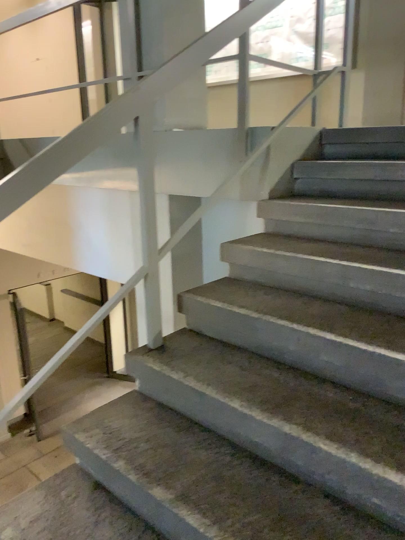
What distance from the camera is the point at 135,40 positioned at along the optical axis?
8.52 feet

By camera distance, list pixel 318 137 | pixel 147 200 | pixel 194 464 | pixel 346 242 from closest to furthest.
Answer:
1. pixel 194 464
2. pixel 147 200
3. pixel 346 242
4. pixel 318 137

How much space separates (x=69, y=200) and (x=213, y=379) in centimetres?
289

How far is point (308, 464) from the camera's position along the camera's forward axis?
120cm

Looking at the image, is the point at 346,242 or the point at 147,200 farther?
the point at 346,242

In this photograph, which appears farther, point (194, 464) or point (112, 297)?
point (112, 297)

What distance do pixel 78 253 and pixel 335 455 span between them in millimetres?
3301

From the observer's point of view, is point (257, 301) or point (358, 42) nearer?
point (257, 301)

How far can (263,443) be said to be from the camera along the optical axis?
4.27 ft

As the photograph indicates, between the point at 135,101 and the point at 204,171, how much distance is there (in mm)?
1024

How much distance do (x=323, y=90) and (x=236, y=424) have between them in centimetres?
193

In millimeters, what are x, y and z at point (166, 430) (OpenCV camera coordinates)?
(-116, 552, 1487)

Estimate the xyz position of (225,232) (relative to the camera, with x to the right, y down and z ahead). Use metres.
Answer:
(0.15, -0.20, 2.83)

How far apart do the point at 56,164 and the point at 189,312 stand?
80 centimetres

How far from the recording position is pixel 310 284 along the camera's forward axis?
175 cm

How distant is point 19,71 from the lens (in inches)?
144

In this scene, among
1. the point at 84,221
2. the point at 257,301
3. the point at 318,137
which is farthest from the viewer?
the point at 84,221

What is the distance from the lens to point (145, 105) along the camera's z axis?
58.9 inches

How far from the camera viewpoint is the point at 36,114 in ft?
11.1

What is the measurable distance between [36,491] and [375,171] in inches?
76.0

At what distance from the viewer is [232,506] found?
46.1 inches

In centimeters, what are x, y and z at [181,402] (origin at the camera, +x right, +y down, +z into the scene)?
(-7, 47, 151)

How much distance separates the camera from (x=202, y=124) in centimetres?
270
